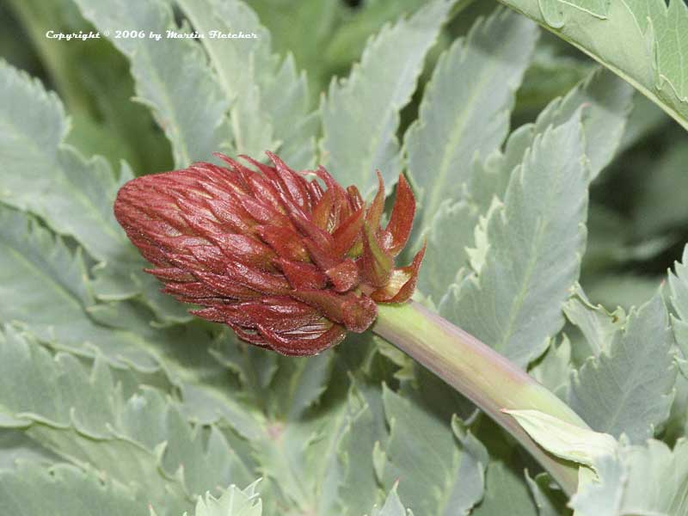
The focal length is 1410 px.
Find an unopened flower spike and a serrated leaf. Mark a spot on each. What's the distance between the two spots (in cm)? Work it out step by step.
Unopened flower spike: at (272, 248), depth ≈ 44.2 cm
Serrated leaf: at (529, 251), depth ≈ 49.8 cm
Offset in the image plane ≈ 8.8 cm
Depth offset = 49.8 - 44.2 = 5.6 cm
Distance = sqrt(offset in the image plane^2 + depth offset^2) = sqrt(8.8^2 + 5.6^2) = 10.4 cm
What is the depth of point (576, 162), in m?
0.497
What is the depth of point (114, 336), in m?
0.588
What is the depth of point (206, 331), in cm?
58.5
